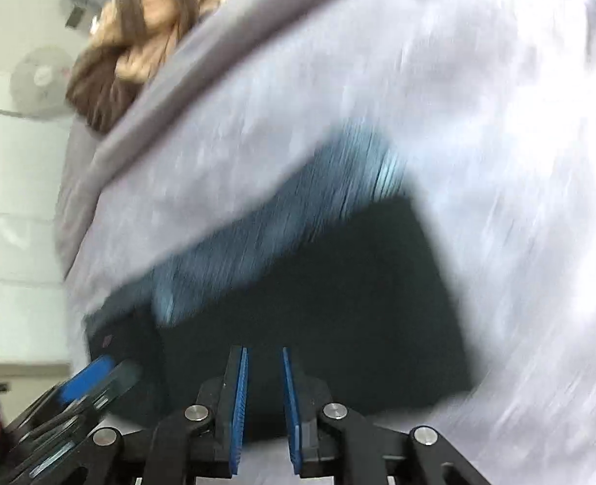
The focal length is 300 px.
Q: How far from the camera would you say the pants @ <341, 312> is?
A) 206 millimeters
B) 95 millimeters
A: A
Q: The fan @ <39, 82> is how far from the camera?
A) 3717 millimeters
B) 1643 millimeters
C) 2471 millimeters
D) 1092 millimeters
A: D
Q: What depth would a depth sensor at the camera report for the point at <400, 62>?
A) 348 millimeters
B) 201 millimeters
A: B
Q: Ranking the point at <297, 229> and the point at <55, 177> by distance from the camera, which comes out farther?
A) the point at <297, 229>
B) the point at <55, 177>
A: B
Q: For this image, determine the depth of the point at <484, 326>.
A) 340 millimeters
B) 95 millimeters
C) 145 millimeters
D) 222 millimeters
A: C
Q: Does the point at <241, 246> or the point at <47, 135> sit farther from the camera?
A) the point at <241, 246>
B) the point at <47, 135>
A: B
Q: Please give distance of the fan @ <39, 82> from the pants @ <341, 312>.
A) 391 millimeters
B) 1176 millimeters
C) 678 millimeters
D) 2038 millimeters
A: D
Q: depth from camera for the point at <318, 288>
A) 220 millimeters
B) 340 millimeters
C) 525 millimeters
D) 143 millimeters
A: A
